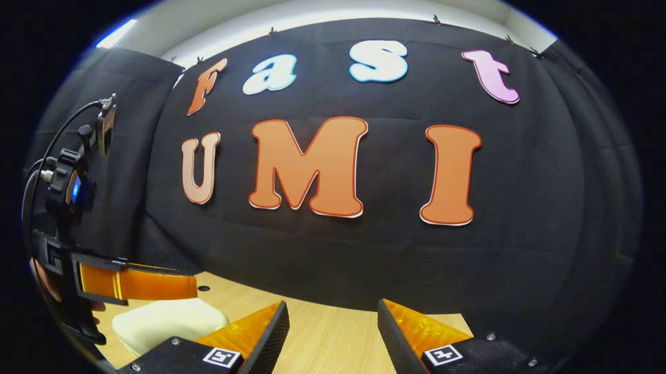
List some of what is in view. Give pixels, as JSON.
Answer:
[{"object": "suitcase", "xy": [166, 322]}]

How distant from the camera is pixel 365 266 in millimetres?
546

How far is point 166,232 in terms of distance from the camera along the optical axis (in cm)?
76.5

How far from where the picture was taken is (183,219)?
2.446ft

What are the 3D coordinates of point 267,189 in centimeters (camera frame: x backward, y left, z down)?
(-61.6, 20.0, 0.6)

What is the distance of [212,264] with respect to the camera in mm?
720

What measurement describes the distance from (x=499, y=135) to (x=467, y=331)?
0.651 meters

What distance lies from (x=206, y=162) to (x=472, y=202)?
0.899 m

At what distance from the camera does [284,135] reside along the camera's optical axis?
1.972 feet

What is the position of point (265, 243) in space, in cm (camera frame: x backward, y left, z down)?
(-63.0, 21.9, 20.3)

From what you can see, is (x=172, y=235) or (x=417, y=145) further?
(x=172, y=235)

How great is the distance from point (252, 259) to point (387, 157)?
0.576 metres

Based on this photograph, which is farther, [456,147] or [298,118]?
[298,118]

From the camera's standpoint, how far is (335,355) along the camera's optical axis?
1.163 ft

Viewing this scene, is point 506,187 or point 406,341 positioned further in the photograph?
point 506,187

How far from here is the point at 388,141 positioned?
510 millimetres

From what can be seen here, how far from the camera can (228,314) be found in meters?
0.487

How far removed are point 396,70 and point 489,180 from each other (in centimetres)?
43.1
